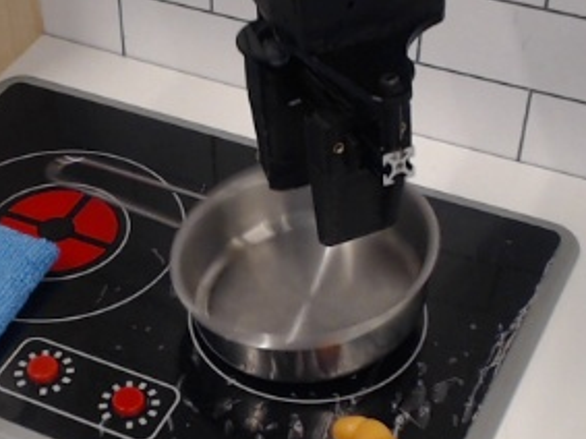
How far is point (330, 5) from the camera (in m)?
0.359
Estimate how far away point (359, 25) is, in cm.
36.7
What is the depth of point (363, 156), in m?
0.363
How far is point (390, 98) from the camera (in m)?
0.339
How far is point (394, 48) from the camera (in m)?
0.360
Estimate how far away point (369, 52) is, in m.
0.359
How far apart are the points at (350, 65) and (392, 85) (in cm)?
1.8
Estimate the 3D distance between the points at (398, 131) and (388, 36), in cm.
3.3
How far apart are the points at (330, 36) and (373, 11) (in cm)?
1.5
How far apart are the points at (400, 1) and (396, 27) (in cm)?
0.8
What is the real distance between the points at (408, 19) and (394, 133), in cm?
4.3
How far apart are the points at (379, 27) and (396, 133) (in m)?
0.039
